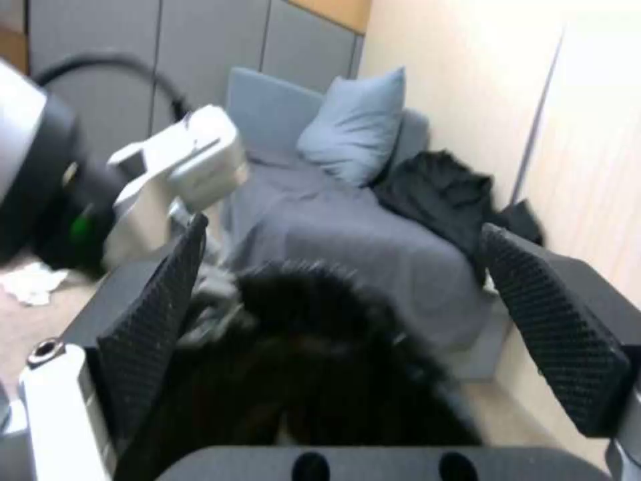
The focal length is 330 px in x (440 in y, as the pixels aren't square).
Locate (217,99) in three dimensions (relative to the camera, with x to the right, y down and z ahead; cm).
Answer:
(-54.3, -55.3, 169.9)

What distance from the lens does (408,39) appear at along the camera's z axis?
1515mm

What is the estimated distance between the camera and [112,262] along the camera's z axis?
181 mm

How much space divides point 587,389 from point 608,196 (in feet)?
2.955

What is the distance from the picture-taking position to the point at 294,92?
65.81 inches

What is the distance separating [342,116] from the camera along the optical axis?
1.361m

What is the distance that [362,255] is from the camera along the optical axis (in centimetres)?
65.7

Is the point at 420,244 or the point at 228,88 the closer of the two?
the point at 420,244

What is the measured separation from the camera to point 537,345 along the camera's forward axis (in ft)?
0.312

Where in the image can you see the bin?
(320, 373)

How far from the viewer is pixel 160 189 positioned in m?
0.185

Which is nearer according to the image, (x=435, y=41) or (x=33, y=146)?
(x=33, y=146)

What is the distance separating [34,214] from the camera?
0.501ft

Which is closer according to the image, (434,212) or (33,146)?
(33,146)

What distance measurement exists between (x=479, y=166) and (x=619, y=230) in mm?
427

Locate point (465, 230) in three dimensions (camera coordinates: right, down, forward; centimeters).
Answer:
(36.8, -2.2, 84.0)

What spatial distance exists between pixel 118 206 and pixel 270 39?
1730mm

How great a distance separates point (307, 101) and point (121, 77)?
0.872 m
